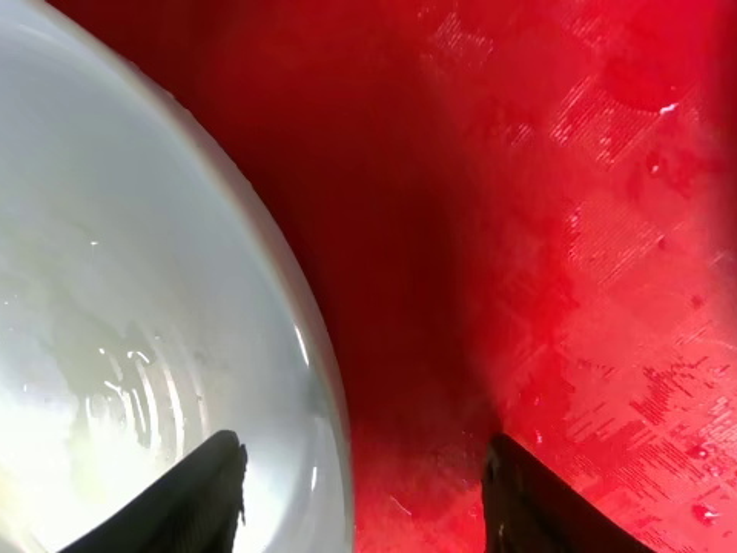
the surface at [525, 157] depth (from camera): 7.8 cm
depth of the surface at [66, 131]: 9.7 cm
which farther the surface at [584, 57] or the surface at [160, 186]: the surface at [160, 186]
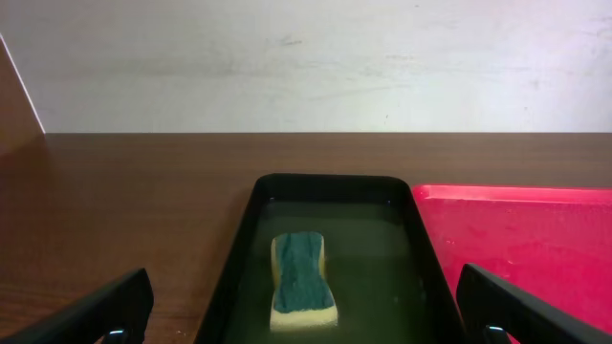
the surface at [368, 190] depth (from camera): 39.8 cm
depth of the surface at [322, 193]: 40.4 cm
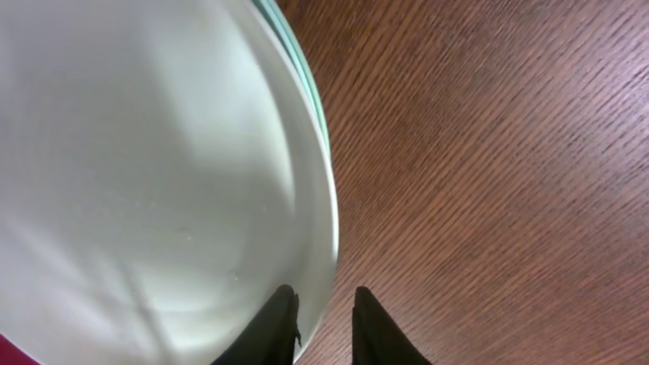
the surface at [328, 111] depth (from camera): 12.4 cm
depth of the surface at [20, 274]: 15.3 cm
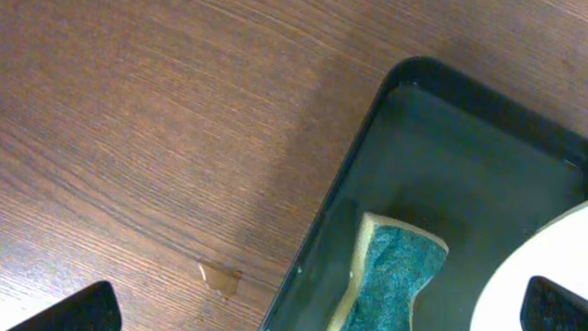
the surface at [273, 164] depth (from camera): 28.4 cm
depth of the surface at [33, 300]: 28.8 cm
